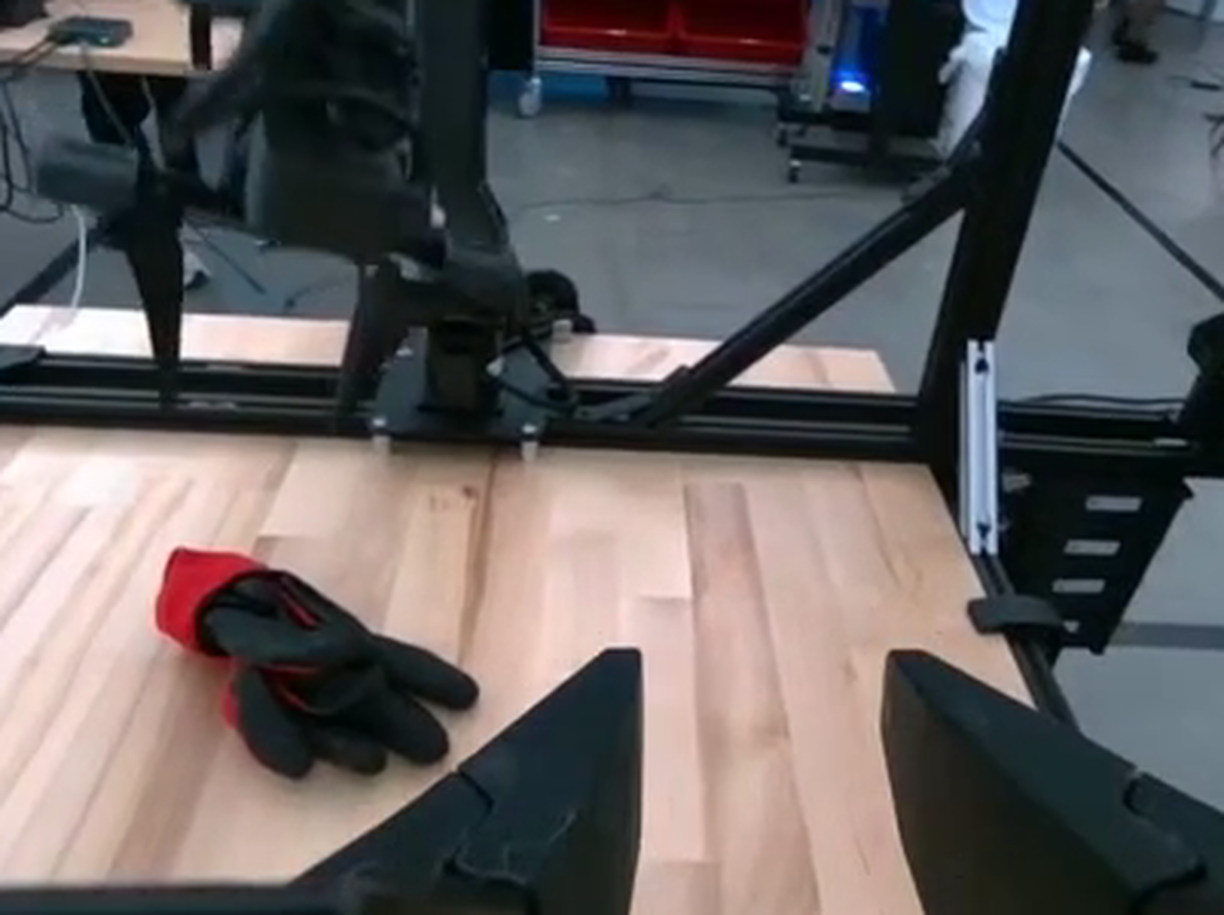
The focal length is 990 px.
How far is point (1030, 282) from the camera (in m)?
3.335
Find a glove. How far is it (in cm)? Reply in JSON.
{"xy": [328, 678], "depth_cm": 48.3}
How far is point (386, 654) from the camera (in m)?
0.528
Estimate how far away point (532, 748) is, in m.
0.080
